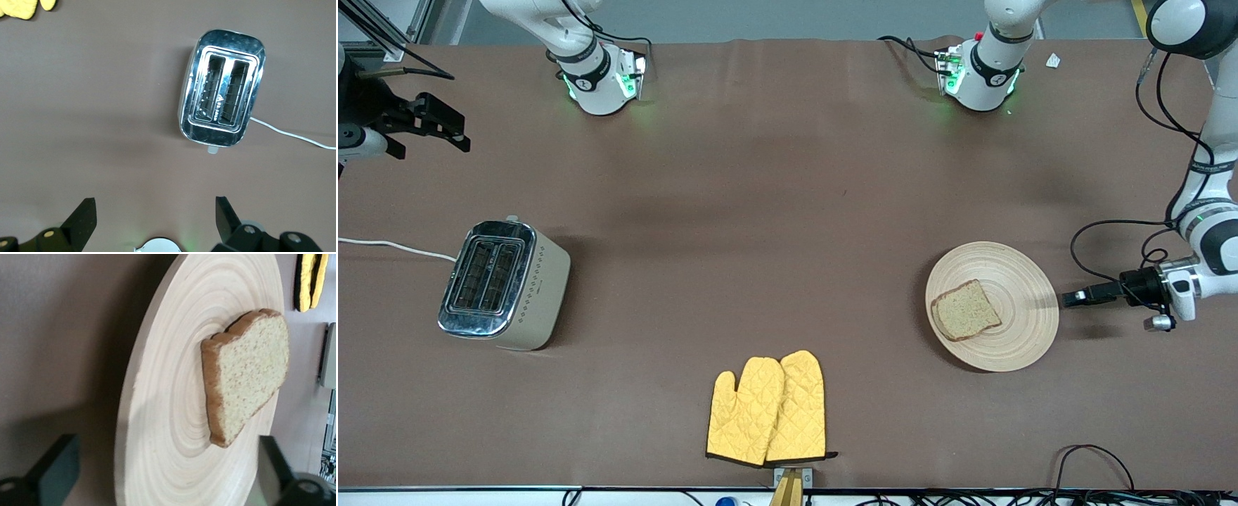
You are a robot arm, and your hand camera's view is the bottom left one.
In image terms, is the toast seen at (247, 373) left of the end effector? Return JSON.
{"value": false}

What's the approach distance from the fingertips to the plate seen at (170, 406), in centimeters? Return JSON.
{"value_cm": 8.9}

